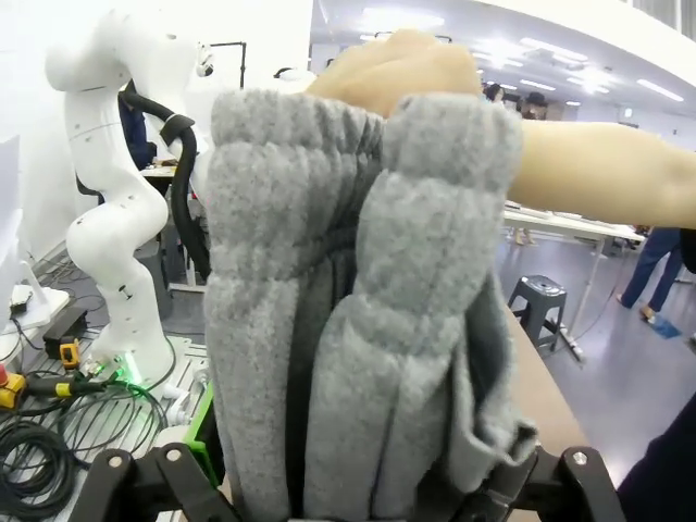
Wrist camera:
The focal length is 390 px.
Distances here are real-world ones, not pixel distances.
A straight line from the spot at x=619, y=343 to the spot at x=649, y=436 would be 3.1 feet long.
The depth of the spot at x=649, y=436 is 4.8 feet.
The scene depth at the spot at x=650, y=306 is 8.3 feet.
